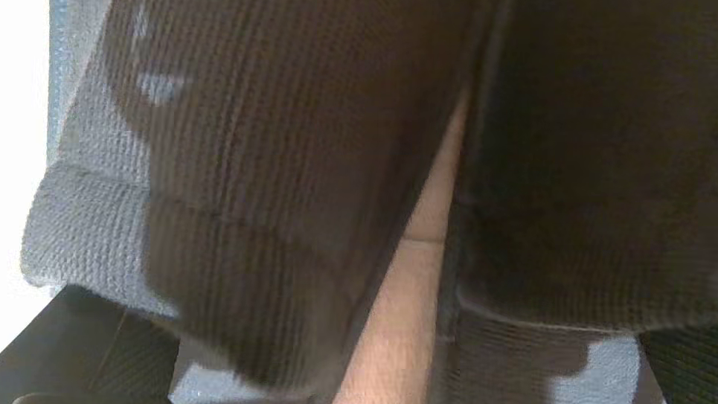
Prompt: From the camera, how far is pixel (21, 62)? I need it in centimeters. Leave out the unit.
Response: 11.9

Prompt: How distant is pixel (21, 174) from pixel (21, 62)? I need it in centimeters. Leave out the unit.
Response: 2.9

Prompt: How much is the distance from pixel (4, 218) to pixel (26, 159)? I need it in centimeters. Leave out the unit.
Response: 1.8

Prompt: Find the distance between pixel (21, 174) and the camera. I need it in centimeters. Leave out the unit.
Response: 12.6

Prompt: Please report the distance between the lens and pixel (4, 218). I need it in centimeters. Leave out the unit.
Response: 12.9

